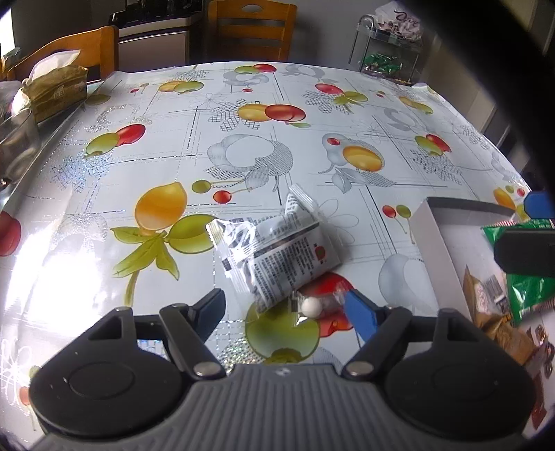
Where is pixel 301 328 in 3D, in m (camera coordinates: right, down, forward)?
(0.014, 0.071, 0.176)

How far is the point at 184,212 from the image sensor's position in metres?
0.227

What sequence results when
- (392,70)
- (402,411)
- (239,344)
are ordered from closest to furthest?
(402,411) → (239,344) → (392,70)

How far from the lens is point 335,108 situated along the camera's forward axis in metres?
0.397

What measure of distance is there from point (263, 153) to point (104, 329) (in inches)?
10.20

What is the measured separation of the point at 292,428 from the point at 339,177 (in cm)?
27.1

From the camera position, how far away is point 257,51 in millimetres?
1077

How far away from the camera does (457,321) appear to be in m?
0.074

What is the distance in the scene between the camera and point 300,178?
27.3 centimetres

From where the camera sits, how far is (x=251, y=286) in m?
0.178

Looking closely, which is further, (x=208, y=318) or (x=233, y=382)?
(x=208, y=318)

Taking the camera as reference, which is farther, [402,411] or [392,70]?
[392,70]

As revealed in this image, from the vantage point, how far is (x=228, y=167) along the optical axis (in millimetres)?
271

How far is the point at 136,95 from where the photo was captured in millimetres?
374

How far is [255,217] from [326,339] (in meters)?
0.123

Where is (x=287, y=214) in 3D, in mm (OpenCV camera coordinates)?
(4, -12, 191)

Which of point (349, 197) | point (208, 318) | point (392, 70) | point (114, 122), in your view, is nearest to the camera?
point (208, 318)

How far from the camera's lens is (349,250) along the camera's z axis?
22.3cm

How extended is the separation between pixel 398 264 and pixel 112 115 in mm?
463

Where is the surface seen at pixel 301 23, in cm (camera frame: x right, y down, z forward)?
(11.0, -111.7, 104.3)

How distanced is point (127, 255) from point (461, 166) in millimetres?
493

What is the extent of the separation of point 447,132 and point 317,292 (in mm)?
475

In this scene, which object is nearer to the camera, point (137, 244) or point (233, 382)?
point (233, 382)
